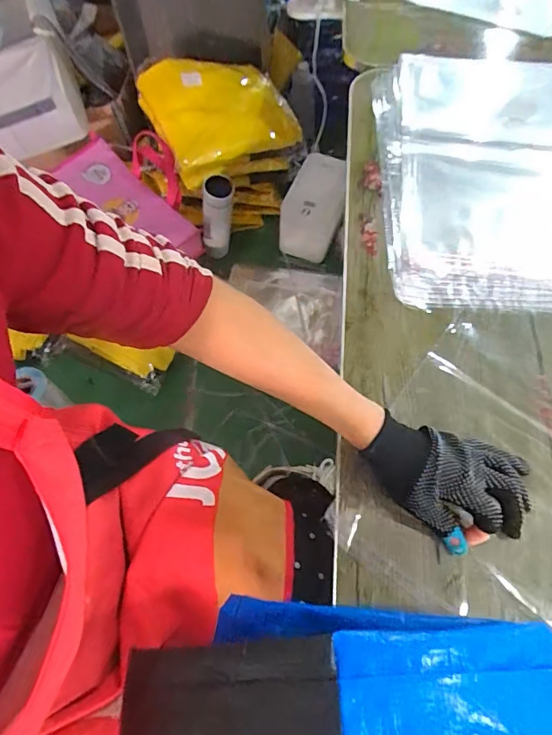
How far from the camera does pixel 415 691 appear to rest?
11.29 inches

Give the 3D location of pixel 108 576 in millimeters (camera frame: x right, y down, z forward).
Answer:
(-158, 198, 434)

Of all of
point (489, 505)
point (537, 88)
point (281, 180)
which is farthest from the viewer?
point (281, 180)

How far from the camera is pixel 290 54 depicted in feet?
3.408

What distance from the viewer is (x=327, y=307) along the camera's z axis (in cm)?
105.2

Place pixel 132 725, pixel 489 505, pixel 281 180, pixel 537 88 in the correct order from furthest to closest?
pixel 281 180, pixel 537 88, pixel 489 505, pixel 132 725

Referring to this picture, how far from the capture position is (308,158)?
1.012m

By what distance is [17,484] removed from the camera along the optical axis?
9.14 inches

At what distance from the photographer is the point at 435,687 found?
0.289 meters

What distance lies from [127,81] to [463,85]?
2.145 feet

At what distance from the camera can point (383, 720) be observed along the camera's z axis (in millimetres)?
276

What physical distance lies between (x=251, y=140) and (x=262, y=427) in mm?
565

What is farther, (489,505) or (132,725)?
(489,505)

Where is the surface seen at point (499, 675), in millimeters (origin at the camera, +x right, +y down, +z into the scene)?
(149, 205, 306)

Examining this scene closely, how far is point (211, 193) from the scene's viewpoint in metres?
0.915

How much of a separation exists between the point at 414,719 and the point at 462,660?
51 mm

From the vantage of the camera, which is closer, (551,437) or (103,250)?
(103,250)

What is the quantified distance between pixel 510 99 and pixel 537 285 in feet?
1.478

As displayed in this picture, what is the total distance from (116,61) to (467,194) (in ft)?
2.865

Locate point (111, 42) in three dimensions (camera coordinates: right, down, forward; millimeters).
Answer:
(-363, -720, 1017)

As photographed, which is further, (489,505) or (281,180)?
(281,180)

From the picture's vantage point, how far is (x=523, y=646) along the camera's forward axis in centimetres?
32.8

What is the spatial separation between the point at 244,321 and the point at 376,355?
182mm
